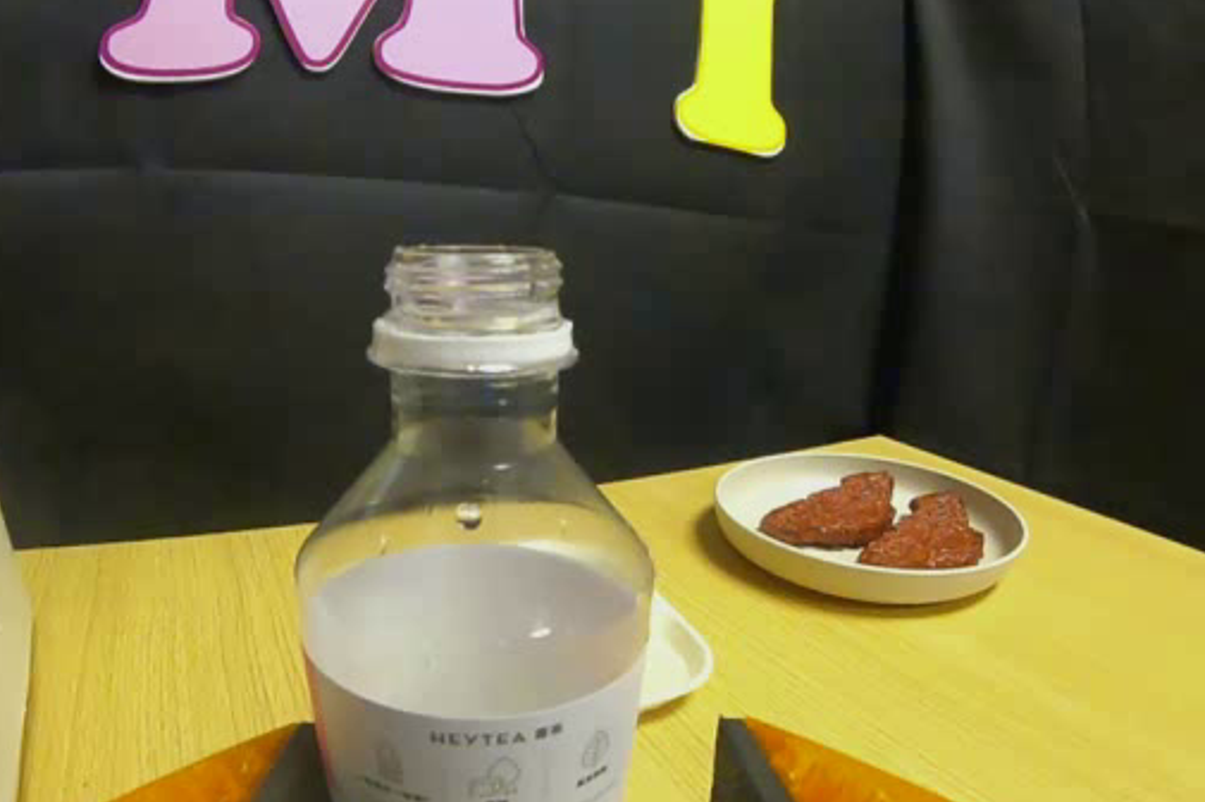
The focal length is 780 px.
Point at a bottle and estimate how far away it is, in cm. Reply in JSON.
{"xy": [476, 650], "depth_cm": 10.7}
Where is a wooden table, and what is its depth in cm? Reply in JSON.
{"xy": [1139, 698], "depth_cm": 25.9}
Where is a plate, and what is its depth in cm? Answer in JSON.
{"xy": [793, 559], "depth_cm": 38.4}
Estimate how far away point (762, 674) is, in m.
0.31
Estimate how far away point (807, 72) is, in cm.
76.4
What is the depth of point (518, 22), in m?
0.56
